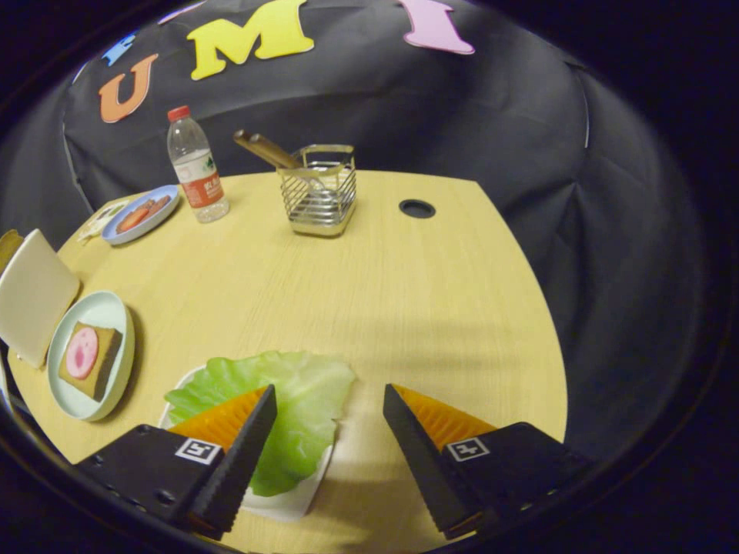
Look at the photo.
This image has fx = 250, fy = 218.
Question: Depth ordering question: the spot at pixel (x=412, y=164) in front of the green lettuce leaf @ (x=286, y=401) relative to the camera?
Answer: Nope

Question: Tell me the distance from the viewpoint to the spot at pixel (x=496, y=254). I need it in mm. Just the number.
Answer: 298

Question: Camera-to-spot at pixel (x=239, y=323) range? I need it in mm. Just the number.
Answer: 206

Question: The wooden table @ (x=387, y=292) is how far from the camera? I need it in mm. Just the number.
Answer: 243

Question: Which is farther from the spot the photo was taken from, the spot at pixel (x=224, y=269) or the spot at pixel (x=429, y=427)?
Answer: spot at pixel (x=224, y=269)

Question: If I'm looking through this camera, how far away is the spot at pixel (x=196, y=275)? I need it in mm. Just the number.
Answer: 250

